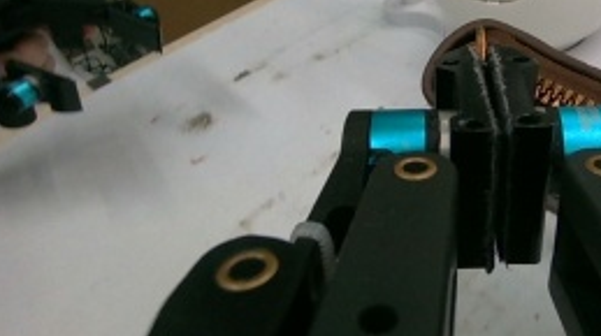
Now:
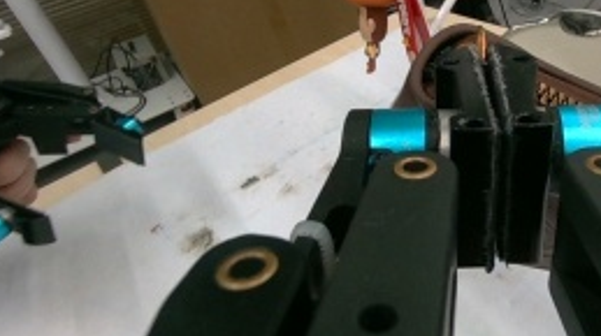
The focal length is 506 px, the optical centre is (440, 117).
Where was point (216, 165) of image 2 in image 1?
[208, 68]
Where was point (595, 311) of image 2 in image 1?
on the gripper
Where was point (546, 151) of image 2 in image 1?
on the gripper
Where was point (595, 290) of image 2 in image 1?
on the gripper
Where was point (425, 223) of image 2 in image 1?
on the gripper
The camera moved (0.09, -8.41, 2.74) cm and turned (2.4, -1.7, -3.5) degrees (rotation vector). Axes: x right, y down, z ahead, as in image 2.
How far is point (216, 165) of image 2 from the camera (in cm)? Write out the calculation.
In image 1: (208, 68)
Lens distortion: small
Without the rotation = (208, 68) rotated by (-2.4, 1.7, 3.5) degrees = (229, 76)
Disparity in y = 76 − 165 = -89 px
Pixels from centre = 76 − 117 = -41 px
Depth = (focal length × move down − pixels from centre × move ahead) / disparity = (506 × (-8.41) − (-41) × 2.74) / (-89) = (-4255.46 − (-112.34)) / (-89) = -4143.12 / (-89) = 46.6 cm
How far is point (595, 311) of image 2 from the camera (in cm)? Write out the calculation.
In image 1: it moves with the camera, so can't triangulate
Depth ≈ 7.3 cm
